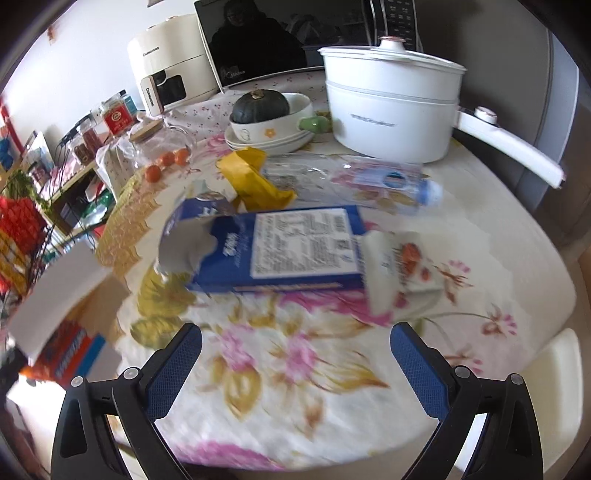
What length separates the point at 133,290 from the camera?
252 millimetres

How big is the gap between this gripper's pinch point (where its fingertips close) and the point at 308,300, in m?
0.081

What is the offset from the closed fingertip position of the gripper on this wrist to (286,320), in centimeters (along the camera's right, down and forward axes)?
(-1.0, 1.9, 7.3)

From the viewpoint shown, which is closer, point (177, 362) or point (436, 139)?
point (177, 362)

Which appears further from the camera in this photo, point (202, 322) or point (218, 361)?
point (202, 322)

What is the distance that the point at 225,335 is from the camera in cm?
20.2

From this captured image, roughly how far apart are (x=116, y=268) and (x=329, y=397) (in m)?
0.352

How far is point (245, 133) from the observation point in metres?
0.321

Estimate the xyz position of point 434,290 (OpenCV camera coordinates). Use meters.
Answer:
(0.133, 0.030, 0.190)

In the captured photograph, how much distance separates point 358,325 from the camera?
0.612ft

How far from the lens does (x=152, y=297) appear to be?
241 mm

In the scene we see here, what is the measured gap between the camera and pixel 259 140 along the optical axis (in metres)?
0.326

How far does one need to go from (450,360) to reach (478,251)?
0.135m

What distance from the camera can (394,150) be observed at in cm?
27.9

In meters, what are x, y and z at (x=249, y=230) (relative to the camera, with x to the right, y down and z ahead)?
(-0.045, -0.028, 0.216)

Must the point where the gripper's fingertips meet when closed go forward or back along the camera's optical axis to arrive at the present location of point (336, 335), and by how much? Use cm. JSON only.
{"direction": "forward", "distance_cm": 5.6}

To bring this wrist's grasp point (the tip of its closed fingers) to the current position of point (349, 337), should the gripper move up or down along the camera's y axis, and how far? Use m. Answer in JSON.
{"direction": "down", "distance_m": 0.029}

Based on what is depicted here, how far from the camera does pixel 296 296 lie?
0.214 m

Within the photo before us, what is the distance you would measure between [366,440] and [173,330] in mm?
215

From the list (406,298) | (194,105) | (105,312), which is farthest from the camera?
(194,105)

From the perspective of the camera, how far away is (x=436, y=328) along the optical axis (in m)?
0.169

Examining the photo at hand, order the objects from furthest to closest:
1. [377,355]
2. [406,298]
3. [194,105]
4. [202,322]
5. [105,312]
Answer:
1. [194,105]
2. [105,312]
3. [202,322]
4. [406,298]
5. [377,355]

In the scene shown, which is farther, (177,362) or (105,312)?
(105,312)

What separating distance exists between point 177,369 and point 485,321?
0.247 metres

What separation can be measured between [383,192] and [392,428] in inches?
10.51

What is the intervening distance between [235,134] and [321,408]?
1.328ft

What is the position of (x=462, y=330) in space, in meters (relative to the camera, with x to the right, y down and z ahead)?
(0.152, 0.065, 0.161)
